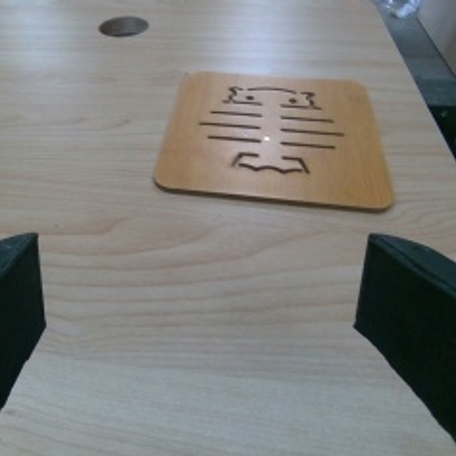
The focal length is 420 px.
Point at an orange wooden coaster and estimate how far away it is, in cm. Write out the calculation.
Pixel: (274, 137)
Endpoints: (168, 127), (379, 147)
Span in pixels = sqrt((379 - 168)^2 + (147 - 127)^2) = 212 px
Physical span ≈ 13.8 cm
Depth = focal length * physical span / span in pixels = 420 * 13.8 / 212 = 27.3 cm
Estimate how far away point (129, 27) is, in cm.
41.0
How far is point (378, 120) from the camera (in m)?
0.29
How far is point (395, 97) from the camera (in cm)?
31.0
